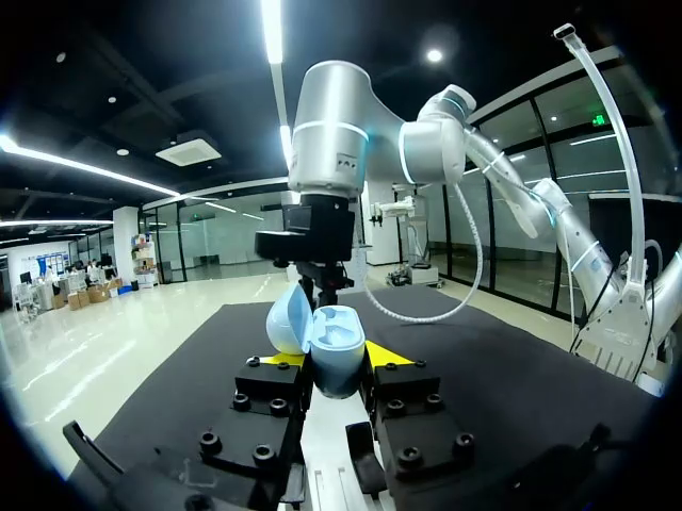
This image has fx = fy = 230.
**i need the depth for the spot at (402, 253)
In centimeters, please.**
Close to 435.7 centimeters.

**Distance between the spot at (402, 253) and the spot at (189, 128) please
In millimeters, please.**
Approximately 4302 millimeters.

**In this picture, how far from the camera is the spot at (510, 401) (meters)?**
That's 0.162 meters.

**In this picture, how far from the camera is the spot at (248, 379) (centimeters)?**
6.8 centimeters from the camera.

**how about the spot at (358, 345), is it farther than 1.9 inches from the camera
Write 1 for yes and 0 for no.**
1

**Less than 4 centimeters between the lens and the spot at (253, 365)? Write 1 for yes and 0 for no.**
0

